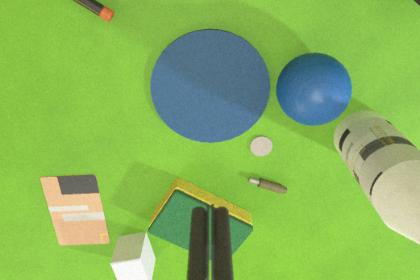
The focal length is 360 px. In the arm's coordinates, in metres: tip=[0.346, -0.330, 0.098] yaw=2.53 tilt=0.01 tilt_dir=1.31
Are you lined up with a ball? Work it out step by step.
Ball: pixel (313, 89)
Spot straight below the gripper: (209, 61)
Offset right in the picture ~ 0.073 m
Offset up in the picture ~ -0.005 m
Picture right, in the arm's axes = (cos(yaw), sin(yaw)) = (cos(2.53), sin(2.53)) = (-0.819, 0.574)
Picture up, in the arm's axes = (-sin(yaw), cos(yaw)) = (-0.574, -0.819)
Move = offset right * picture right + offset up * picture up = 0.073 * (-0.819, 0.574) + (-0.005) * (-0.574, -0.819) = (-0.057, 0.046) m
Goal = tip + move = (0.346, -0.330) + (-0.057, 0.046) = (0.289, -0.284) m
Distance to move = sqrt((-0.057)**2 + 0.046**2) = 0.073 m
Lined up (within 0.02 m)? 0.073 >= 0.02, so no
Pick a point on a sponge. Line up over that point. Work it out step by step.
Sponge: pixel (179, 211)
Spot straight below the gripper: (209, 61)
Offset right in the picture ~ -0.028 m
Offset up in the picture ~ -0.136 m
Picture right, in the arm's axes = (cos(yaw), sin(yaw)) = (cos(2.53), sin(2.53)) = (-0.819, 0.574)
Picture up, in the arm's axes = (-sin(yaw), cos(yaw)) = (-0.574, -0.819)
Move = offset right * picture right + offset up * picture up = -0.028 * (-0.819, 0.574) + (-0.136) * (-0.574, -0.819) = (0.101, 0.095) m
Goal = tip + move = (0.346, -0.330) + (0.101, 0.095) = (0.447, -0.235) m
Distance to move = sqrt(0.101**2 + 0.095**2) = 0.139 m
Already lined up (within 0.02 m)? 0.139 >= 0.02, so no
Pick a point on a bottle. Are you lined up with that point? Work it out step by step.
Bottle: pixel (405, 188)
Spot straight below the gripper: (209, 61)
Offset right in the picture ~ 0.124 m
Offset up in the picture ~ -0.053 m
Picture right, in the arm's axes = (cos(yaw), sin(yaw)) = (cos(2.53), sin(2.53)) = (-0.819, 0.574)
Picture up, in the arm's axes = (-sin(yaw), cos(yaw)) = (-0.574, -0.819)
Move = offset right * picture right + offset up * picture up = 0.124 * (-0.819, 0.574) + (-0.053) * (-0.574, -0.819) = (-0.071, 0.115) m
Goal = tip + move = (0.346, -0.330) + (-0.071, 0.115) = (0.275, -0.215) m
Distance to move = sqrt((-0.071)**2 + 0.115**2) = 0.135 m
Lined up (within 0.02 m)? 0.135 >= 0.02, so no
